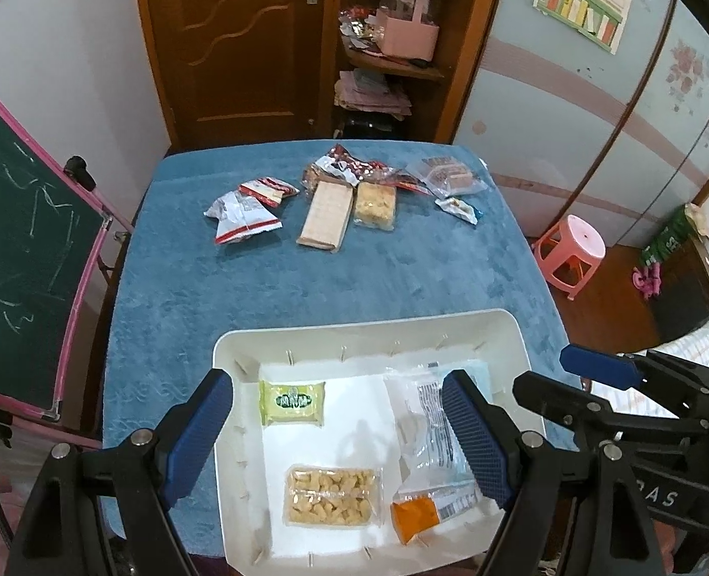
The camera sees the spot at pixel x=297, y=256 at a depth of forty-two centimetres.
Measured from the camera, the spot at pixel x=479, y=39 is sixty-one centimetres away.
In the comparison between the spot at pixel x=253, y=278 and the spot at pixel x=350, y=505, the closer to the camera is the spot at pixel x=350, y=505.
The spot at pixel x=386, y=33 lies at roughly seventy-four centimetres from the camera.
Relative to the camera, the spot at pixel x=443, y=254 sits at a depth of forty-five centimetres.
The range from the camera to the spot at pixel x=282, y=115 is one hundred forty-two centimetres.
